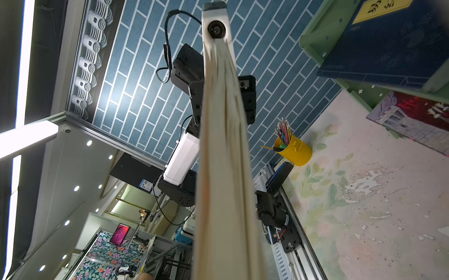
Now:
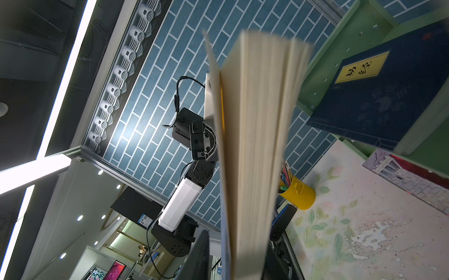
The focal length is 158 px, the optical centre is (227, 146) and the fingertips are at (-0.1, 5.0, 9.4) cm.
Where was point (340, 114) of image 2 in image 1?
[358, 58]
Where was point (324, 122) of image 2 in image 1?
[338, 69]
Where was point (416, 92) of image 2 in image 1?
out of view
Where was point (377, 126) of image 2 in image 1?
[404, 64]
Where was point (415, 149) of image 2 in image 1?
[445, 84]
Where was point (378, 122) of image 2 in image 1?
[405, 60]
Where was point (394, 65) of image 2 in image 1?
out of view
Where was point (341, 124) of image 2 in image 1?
[359, 68]
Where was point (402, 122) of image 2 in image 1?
[436, 56]
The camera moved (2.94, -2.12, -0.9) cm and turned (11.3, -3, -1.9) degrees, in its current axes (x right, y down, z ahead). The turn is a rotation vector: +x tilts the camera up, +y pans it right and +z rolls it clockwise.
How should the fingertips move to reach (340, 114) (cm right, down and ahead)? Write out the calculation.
Match in image 1: (358, 58)
Lens distortion: small
With the camera's turn undone = (358, 58) rotated by (-11.3, 3, 1.9) degrees = (363, 97)
Disparity in x = 363 − 340 = 23 px
Pixels from centre = 363 − 227 = 136 px
Depth = (focal length × move right − pixels from centre × move ahead) / disparity = (158 × 2.94 − 136 × (-0.9)) / 23 = (464.52 − (-122.4)) / 23 = 586.92 / 23 = 25.5 cm
Right of the camera ≈ 18.0 cm
Down from the camera ≈ -4.8 cm
From the fingertips = (right, down, depth) − fingertips = (18.0, -4.8, 25.5) − (-0.1, 5.0, 9.4) = (18.1, -9.8, 16.1) cm
Between the fingers? no
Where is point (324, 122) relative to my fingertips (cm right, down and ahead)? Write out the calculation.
Match in image 1: (338, 69)
Lens distortion: small
With the camera's turn undone = (338, 69) rotated by (-11.3, 3, 1.9) degrees = (344, 106)
Disparity in x = 344 − 324 = 20 px
Pixels from centre = 344 − 227 = 117 px
Depth = (focal length × move right − pixels from centre × move ahead) / disparity = (158 × 2.94 − 117 × (-0.9)) / 20 = (464.52 − (-105.3)) / 20 = 569.82 / 20 = 28.5 cm
Right of the camera ≈ 17.2 cm
Down from the camera ≈ -4.1 cm
From the fingertips = (right, down, depth) − fingertips = (17.2, -4.1, 28.5) − (-0.1, 5.0, 9.4) = (17.3, -9.1, 19.1) cm
Between the fingers? no
